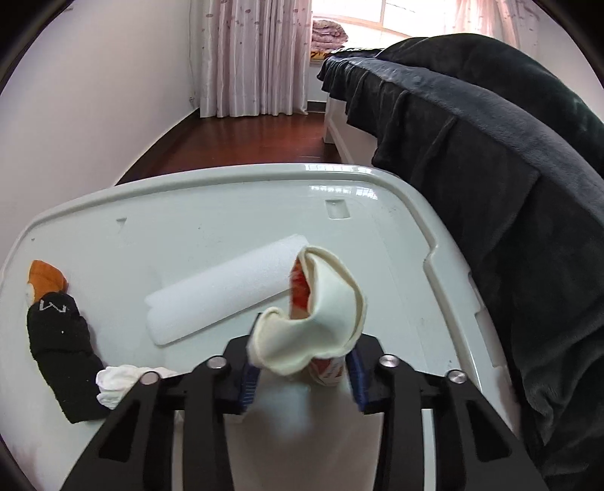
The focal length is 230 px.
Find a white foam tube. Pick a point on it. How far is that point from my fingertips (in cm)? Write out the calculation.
Where the fingertips would meet: pixel (306, 325), depth ≈ 12.9 cm
White foam tube: pixel (196, 302), depth ≈ 12.9 cm
Ahead = object depth - fingertip depth = 12.9 - 12.9 = 0.0 cm
Right of the fingertips ≈ -6.7 cm
Down from the fingertips ≈ -1.1 cm
Total distance = √(ahead² + right² + down²) = √(0.0² + (-6.7)² + (-1.1)²) = 6.8 cm
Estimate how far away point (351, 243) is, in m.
0.188
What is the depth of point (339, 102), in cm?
82.2
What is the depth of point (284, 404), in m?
0.110
